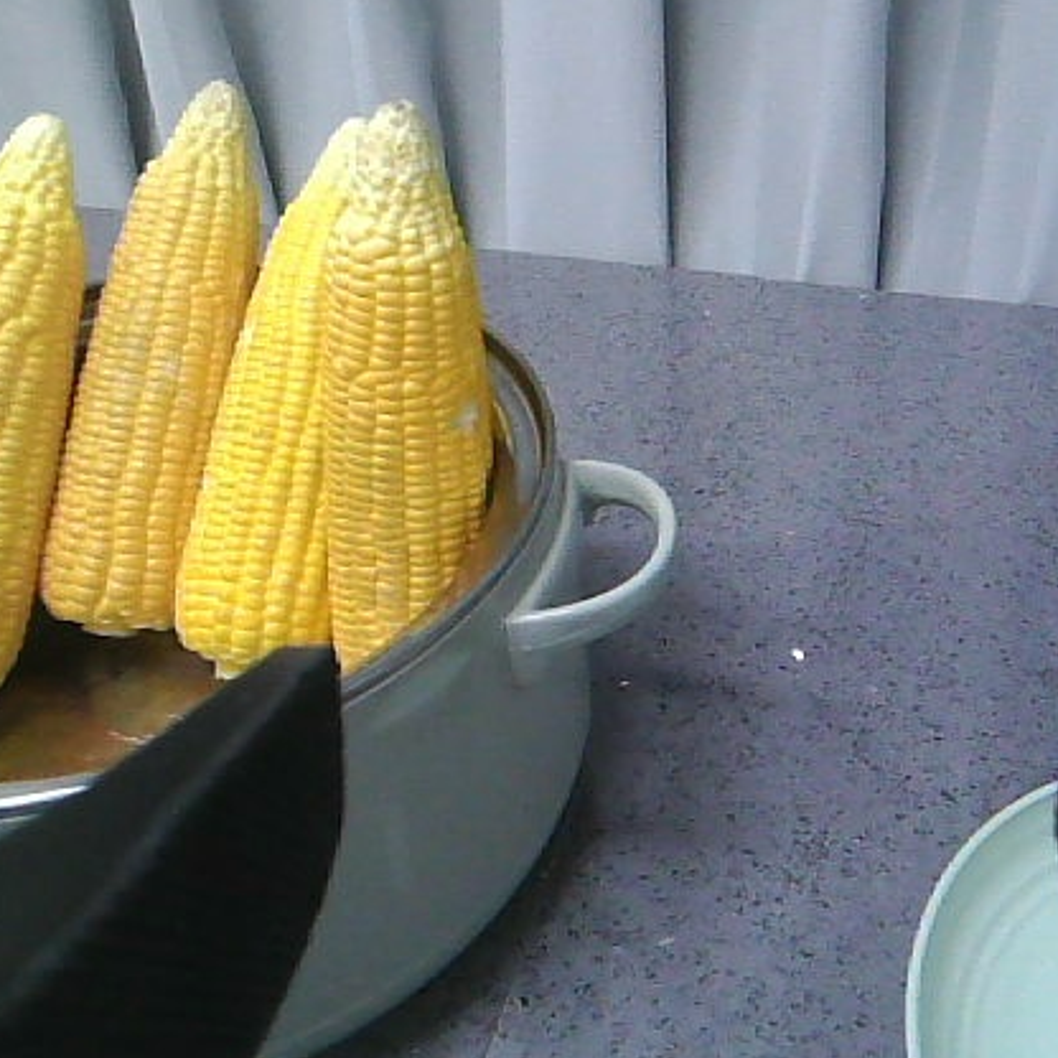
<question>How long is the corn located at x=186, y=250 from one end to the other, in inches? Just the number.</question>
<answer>7.1</answer>
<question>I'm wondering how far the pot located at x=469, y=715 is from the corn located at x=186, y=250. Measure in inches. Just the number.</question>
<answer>7.3</answer>
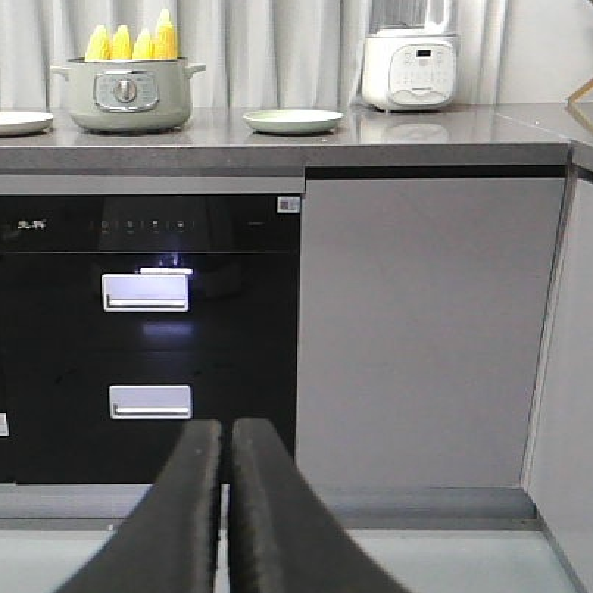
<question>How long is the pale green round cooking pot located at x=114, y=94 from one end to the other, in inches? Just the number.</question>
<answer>9.3</answer>
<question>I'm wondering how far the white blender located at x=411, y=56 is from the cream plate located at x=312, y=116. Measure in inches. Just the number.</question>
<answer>12.4</answer>
